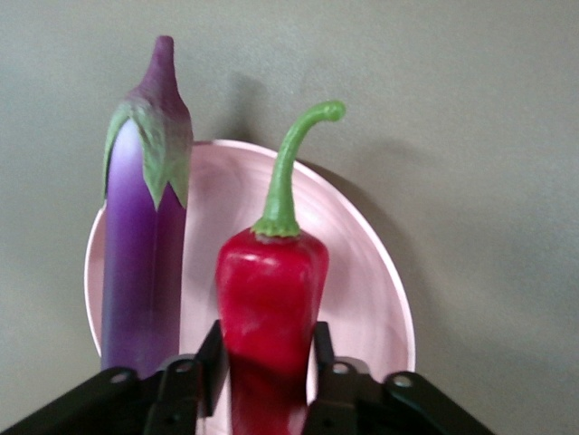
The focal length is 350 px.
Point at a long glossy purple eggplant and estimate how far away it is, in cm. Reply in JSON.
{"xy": [149, 138], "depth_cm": 14.2}
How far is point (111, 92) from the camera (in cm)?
22.1
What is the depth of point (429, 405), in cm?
9.8
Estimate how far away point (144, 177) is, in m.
0.146
